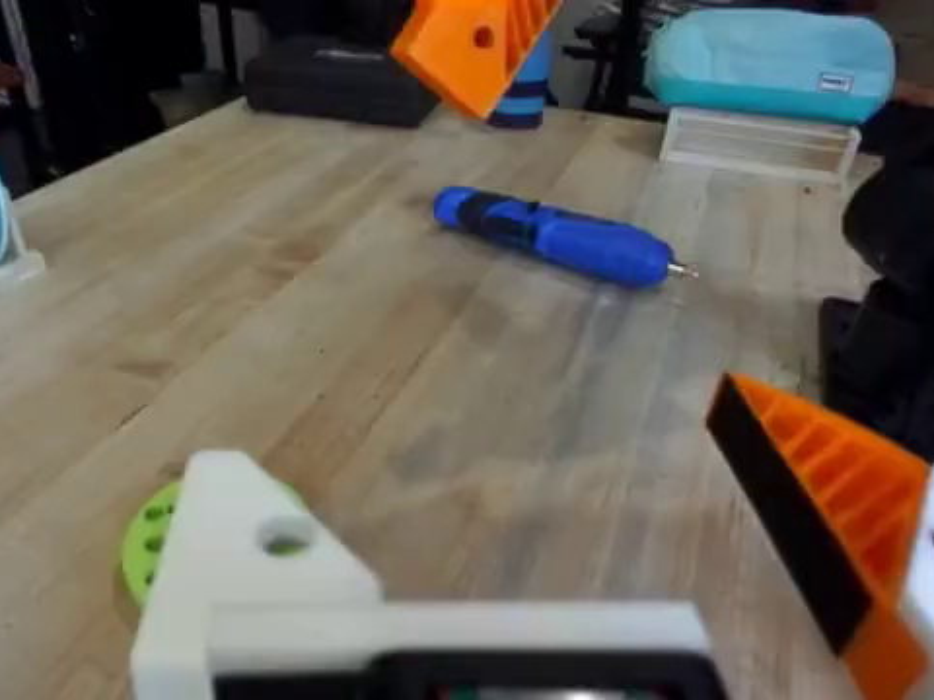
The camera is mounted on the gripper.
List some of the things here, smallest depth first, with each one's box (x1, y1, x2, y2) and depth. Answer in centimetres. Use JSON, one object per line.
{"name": "green round plastic disc", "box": [121, 482, 304, 607], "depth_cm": 33.3}
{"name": "blue electric screwdriver", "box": [434, 187, 697, 288], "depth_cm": 53.6}
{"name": "teal pencil case", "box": [646, 10, 895, 124], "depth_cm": 72.0}
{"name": "white plastic stand", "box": [660, 107, 860, 187], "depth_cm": 73.7}
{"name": "blue cylindrical can", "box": [486, 31, 551, 128], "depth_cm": 84.4}
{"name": "black case", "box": [245, 37, 438, 126], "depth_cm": 84.8}

